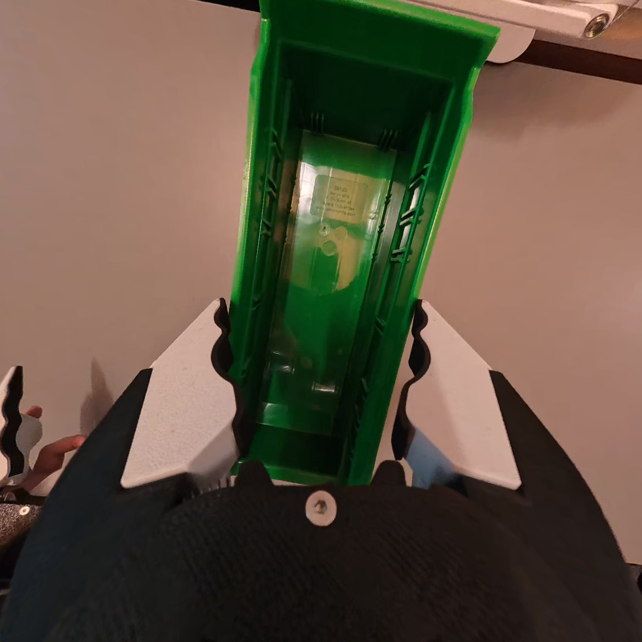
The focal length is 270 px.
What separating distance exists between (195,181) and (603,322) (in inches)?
19.72

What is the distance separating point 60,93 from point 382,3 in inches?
13.79

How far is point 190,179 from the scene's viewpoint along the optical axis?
29.4 cm

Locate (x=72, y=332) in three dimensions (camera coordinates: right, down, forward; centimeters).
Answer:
(-30.4, 1.4, 32.9)

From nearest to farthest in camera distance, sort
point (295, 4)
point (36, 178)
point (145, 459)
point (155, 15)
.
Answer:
1. point (145, 459)
2. point (295, 4)
3. point (155, 15)
4. point (36, 178)

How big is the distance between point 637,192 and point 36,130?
648 millimetres

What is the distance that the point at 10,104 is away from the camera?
0.279m

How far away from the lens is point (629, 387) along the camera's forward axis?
340 millimetres

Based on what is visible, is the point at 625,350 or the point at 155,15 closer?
the point at 155,15

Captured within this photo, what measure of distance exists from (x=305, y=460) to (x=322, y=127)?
10.20 inches

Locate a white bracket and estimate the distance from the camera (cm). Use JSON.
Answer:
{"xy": [521, 24], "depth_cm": 18.0}

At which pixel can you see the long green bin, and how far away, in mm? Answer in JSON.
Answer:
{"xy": [333, 312], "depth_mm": 225}

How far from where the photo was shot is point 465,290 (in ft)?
1.041

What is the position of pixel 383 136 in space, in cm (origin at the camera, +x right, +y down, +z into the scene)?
(4.5, -13.2, 19.3)

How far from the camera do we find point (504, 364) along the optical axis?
1.102 ft

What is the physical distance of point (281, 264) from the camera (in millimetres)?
218

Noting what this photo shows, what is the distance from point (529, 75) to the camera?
272mm

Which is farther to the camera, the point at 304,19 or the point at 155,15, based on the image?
the point at 155,15

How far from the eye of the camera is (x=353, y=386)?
0.697 ft
